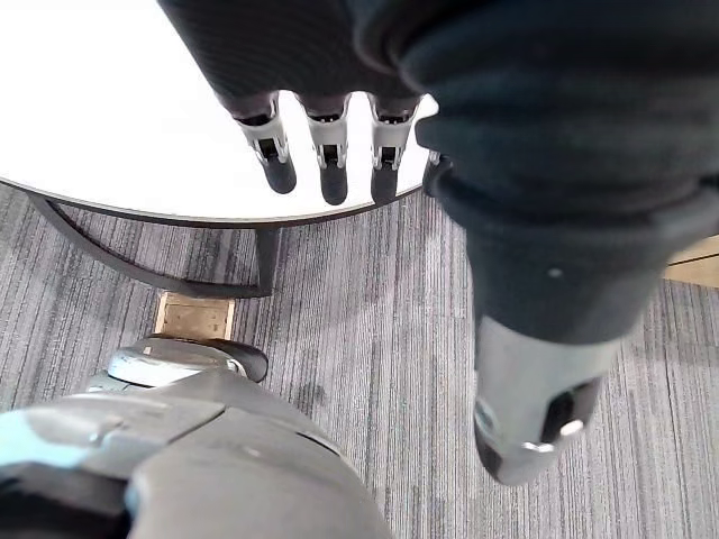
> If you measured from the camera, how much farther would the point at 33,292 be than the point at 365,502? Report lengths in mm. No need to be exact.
456 millimeters.
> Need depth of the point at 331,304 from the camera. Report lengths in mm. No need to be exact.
722 millimeters.
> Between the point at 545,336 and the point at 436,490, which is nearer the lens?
The point at 545,336.
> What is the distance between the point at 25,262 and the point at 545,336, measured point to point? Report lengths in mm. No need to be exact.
888 millimeters.
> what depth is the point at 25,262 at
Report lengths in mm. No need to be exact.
638 millimeters.
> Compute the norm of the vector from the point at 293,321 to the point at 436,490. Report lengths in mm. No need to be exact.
450 millimeters.
